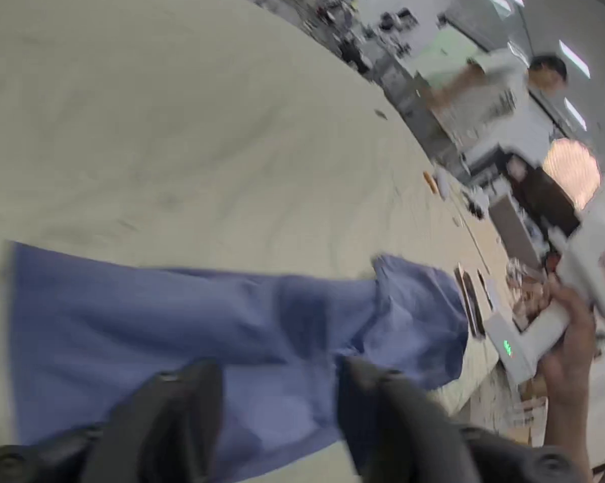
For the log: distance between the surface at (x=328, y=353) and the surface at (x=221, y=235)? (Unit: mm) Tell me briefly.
Around 125 mm.
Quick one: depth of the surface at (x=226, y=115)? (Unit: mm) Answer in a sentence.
The depth is 293 mm.
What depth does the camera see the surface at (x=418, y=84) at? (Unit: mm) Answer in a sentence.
It's 4502 mm away.
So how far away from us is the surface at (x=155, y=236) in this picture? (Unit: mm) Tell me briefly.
About 175 mm.
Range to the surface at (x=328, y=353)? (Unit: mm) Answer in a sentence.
I'd say 215 mm.
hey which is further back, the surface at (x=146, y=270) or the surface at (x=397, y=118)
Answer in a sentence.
It's the surface at (x=397, y=118).
